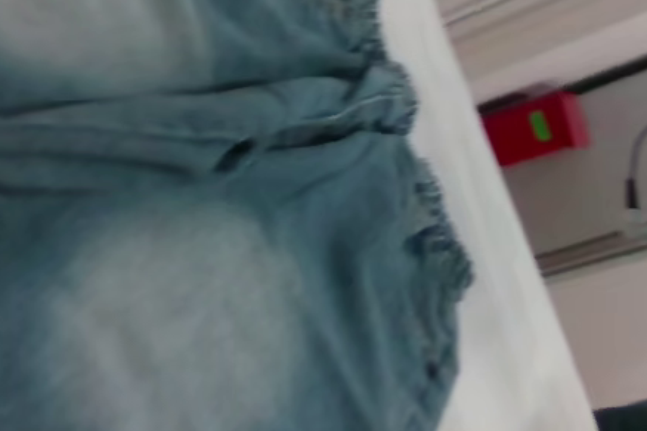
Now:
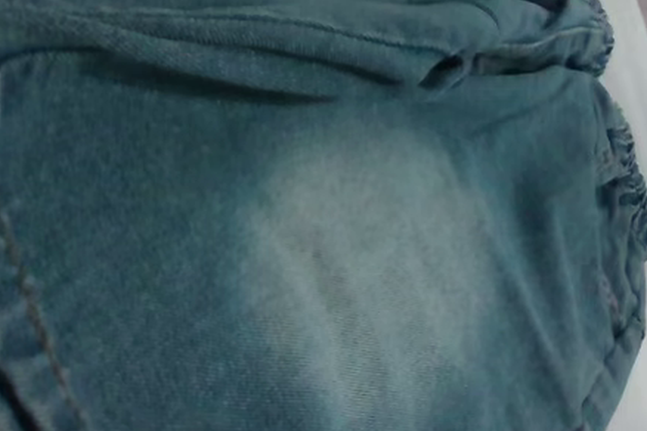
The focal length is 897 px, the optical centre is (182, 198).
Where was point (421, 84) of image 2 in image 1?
[214, 170]
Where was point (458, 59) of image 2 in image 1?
[250, 143]
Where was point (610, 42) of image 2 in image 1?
[414, 103]
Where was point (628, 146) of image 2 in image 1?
[436, 197]
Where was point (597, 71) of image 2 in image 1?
[404, 130]
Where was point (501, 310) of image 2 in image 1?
[312, 362]
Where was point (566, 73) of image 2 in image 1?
[369, 137]
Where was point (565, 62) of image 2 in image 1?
[370, 127]
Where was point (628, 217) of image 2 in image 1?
[438, 263]
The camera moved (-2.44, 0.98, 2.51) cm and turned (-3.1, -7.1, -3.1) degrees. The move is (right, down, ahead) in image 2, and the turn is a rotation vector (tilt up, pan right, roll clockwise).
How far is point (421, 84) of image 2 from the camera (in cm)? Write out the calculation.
Same point in image 1: (214, 170)
Lens distortion: small
Corrected for the turn = (214, 170) rotated by (3.1, 7.1, 3.1) degrees = (329, 125)
Shift in x = 329 - 421 = -92 px
Pixels from centre = 329 - 182 = 147 px
Depth = (focal length · move right - pixels from centre · move ahead) / shift = (897 · (-2.44) - 147 · 2.51) / (-92) = (-2188.68 - 368.97) / (-92) = -2557.65 / (-92) = 27.8 cm
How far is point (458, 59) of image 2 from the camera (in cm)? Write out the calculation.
Same point in image 1: (250, 143)
Lens distortion: small
Corrected for the turn = (250, 143) rotated by (3.1, 7.1, 3.1) degrees = (368, 100)
Shift in x = 368 - 458 = -90 px
Pixels from centre = 368 - 182 = 186 px
Depth = (focal length · move right - pixels from centre · move ahead) / shift = (897 · (-2.44) - 186 · 2.51) / (-90) = (-2188.68 - 466.86) / (-90) = -2655.54 / (-90) = 29.5 cm
